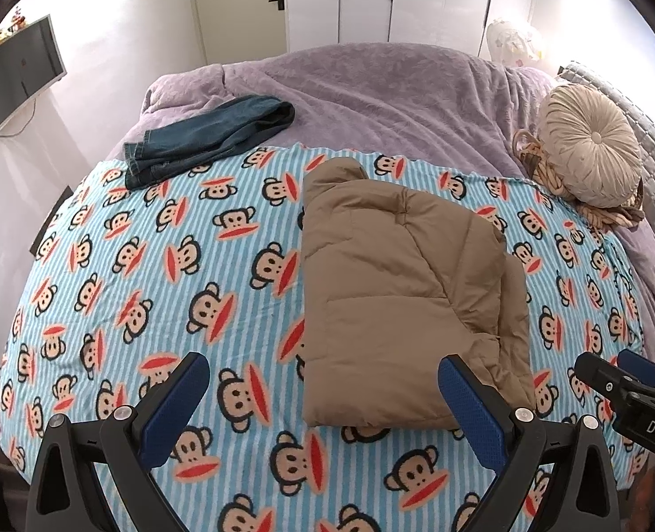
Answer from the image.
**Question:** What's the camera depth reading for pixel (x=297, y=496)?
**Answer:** About 23.0 cm

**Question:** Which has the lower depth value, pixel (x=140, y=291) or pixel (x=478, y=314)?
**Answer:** Pixel (x=478, y=314)

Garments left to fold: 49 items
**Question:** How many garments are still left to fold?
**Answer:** 49 items

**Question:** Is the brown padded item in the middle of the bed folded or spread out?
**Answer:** The brown padded item is folded.

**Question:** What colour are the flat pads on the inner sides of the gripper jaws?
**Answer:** Dark blue

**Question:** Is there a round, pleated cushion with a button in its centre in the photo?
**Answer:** Yes, there is

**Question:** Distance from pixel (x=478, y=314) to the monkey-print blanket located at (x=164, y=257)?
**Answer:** About 45.7 cm

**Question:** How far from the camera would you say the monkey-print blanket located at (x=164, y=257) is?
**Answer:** About 39.5 cm

